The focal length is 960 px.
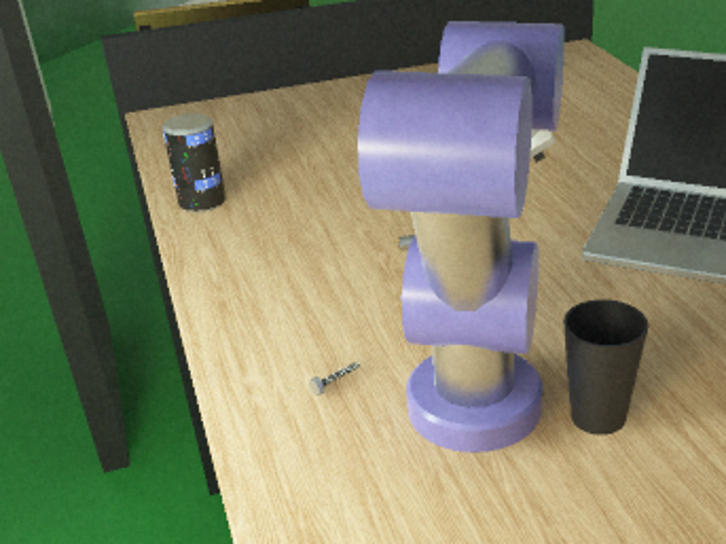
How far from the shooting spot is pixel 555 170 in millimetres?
1400

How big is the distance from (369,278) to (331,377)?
214mm

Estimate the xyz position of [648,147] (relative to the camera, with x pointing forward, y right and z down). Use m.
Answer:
(1.316, 0.395, -0.173)

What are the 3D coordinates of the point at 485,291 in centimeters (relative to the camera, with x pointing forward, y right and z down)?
(81.5, 10.5, 1.6)

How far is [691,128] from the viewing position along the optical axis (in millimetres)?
1294

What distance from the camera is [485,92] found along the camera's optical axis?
0.670m

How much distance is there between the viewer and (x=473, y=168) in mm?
665

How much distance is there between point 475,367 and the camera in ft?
2.890

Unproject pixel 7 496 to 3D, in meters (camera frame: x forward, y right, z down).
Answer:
(2.225, -0.799, 0.507)

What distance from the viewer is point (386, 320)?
1105 millimetres

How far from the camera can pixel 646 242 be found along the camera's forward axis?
3.886ft

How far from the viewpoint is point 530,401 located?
0.907 m

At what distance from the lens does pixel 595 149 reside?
145.1cm
